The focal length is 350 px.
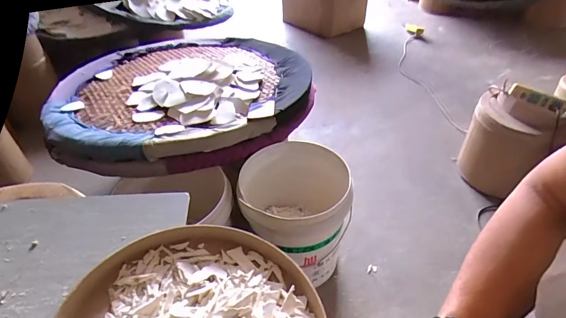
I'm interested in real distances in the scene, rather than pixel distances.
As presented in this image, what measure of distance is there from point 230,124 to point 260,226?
29.5cm

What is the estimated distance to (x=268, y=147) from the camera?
3.121 feet

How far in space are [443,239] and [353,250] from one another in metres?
0.285

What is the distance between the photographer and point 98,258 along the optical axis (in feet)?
1.697

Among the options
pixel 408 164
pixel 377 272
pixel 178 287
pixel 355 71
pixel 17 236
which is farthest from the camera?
pixel 355 71

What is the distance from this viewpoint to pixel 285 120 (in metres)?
0.988

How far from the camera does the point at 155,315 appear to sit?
43.7 cm

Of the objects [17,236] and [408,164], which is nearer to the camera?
[17,236]

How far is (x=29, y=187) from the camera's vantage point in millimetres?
623

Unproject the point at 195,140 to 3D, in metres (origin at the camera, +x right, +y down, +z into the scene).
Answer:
(-0.224, -0.048, 0.901)

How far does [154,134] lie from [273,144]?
1.053 ft

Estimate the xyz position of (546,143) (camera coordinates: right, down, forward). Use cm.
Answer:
(74.6, -4.5, 100.4)

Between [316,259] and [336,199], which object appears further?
[336,199]

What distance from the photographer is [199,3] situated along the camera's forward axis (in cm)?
213.8

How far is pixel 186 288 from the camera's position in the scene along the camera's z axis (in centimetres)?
46.7

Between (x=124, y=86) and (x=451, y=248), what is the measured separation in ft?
3.956

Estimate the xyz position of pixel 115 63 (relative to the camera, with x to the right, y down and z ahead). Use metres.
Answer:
(-0.668, -0.379, 1.408)

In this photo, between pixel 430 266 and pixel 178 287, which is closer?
pixel 178 287

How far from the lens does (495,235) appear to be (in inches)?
12.59

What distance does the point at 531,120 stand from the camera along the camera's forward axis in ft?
3.373

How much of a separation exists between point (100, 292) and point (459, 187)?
116.3 cm

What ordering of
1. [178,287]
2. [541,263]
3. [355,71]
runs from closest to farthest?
1. [541,263]
2. [178,287]
3. [355,71]

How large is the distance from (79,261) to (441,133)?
1.332 metres
